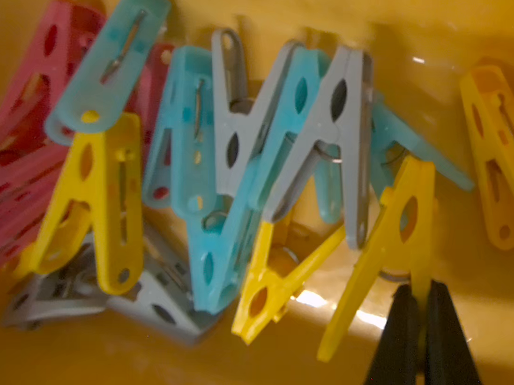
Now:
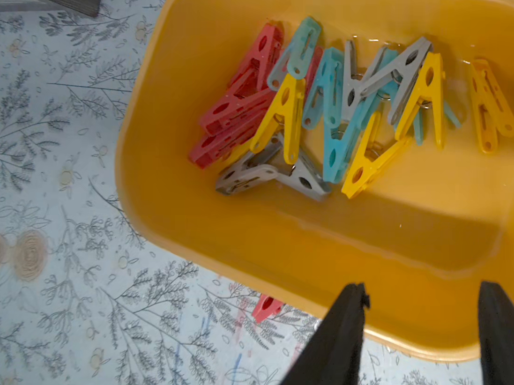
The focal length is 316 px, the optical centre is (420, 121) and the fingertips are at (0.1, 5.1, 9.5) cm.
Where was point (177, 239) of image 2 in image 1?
out of view
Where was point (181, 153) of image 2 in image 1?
out of view
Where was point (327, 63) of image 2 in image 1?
[178, 82]
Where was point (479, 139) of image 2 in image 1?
[488, 220]
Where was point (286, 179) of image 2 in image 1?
[129, 307]
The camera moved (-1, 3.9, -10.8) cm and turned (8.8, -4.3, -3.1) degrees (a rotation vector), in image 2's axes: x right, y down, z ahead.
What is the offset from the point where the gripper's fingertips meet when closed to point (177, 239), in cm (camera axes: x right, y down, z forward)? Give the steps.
Match in image 1: out of view, so can't triangulate
Depth by eye ≈ 17.2 cm
Right of the camera ≈ -13.3 cm
Down from the camera ≈ 6.0 cm
Offset = (right, down, depth) − fingertips = (-13.3, 6.0, 17.2) − (0.1, 5.1, 9.5) = (-13.4, 0.9, 7.7) cm
Between the fingers? no
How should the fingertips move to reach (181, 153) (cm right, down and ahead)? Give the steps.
Match in image 1: out of view, so can't triangulate
Depth by eye ≈ 21.6 cm
Right of the camera ≈ -16.4 cm
Down from the camera ≈ 2.0 cm
Offset = (right, down, depth) − fingertips = (-16.4, 2.0, 21.6) − (0.1, 5.1, 9.5) = (-16.5, -3.1, 12.1) cm
Between the fingers? no
